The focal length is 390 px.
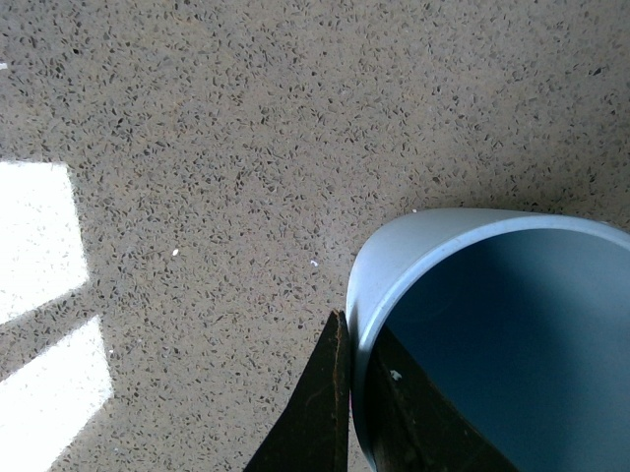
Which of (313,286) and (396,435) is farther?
(313,286)

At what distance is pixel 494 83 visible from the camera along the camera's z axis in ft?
0.606

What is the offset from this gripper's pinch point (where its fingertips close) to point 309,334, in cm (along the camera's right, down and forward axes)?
(-1.1, 2.6, 9.7)

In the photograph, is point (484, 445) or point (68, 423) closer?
point (484, 445)

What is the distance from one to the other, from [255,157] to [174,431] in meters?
0.147

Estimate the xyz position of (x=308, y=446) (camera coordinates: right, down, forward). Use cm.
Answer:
(-0.1, 3.1, 5.9)

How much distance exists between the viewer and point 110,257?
189 millimetres

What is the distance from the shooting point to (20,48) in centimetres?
17.4

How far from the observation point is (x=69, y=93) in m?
0.177

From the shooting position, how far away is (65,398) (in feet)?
0.650

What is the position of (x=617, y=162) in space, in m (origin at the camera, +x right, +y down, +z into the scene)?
(0.150, -0.039, 0.192)

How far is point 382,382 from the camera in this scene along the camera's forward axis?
0.242 ft

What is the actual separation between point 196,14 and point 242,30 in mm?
22

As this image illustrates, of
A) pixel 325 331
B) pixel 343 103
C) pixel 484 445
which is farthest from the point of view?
pixel 343 103

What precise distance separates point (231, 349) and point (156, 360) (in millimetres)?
39

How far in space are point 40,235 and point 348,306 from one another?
0.514 ft

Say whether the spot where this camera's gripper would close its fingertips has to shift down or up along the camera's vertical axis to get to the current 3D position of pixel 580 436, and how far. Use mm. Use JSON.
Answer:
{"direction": "down", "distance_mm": 32}

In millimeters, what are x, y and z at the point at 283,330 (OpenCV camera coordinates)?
(-15, 45, 198)

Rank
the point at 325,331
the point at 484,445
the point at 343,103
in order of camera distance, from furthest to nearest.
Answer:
the point at 343,103 > the point at 325,331 > the point at 484,445

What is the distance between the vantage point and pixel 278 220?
0.189 meters

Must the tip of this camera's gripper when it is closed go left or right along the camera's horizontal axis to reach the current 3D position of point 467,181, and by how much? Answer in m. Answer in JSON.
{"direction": "right", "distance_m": 0.065}

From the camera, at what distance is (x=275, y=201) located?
188mm

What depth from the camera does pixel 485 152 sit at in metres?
0.189

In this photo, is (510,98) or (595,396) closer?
(595,396)

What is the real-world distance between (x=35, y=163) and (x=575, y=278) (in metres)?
0.222

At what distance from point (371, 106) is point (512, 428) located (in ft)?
0.461

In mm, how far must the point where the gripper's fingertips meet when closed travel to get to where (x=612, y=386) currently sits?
74
